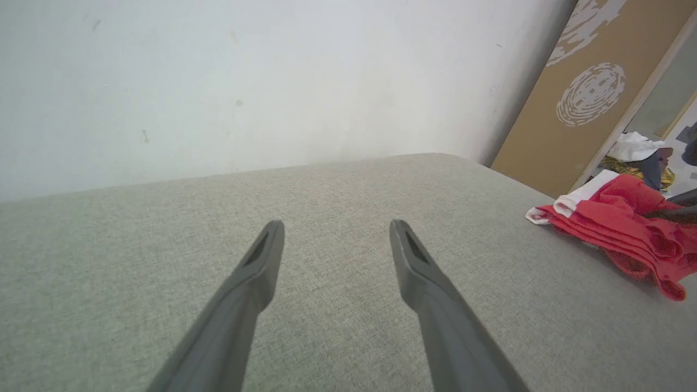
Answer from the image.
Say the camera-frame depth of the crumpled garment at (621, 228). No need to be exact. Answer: The depth is 26 cm.
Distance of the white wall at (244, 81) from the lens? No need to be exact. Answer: Roughly 39 cm.
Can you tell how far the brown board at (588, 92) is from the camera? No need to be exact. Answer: The depth is 73 cm.
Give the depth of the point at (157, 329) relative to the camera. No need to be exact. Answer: The point at (157, 329) sits about 13 cm away.
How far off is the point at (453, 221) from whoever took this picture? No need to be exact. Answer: It's 28 cm away.
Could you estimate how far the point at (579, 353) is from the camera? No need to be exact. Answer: Roughly 17 cm.
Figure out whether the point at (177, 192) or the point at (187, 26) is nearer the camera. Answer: The point at (177, 192) is closer.
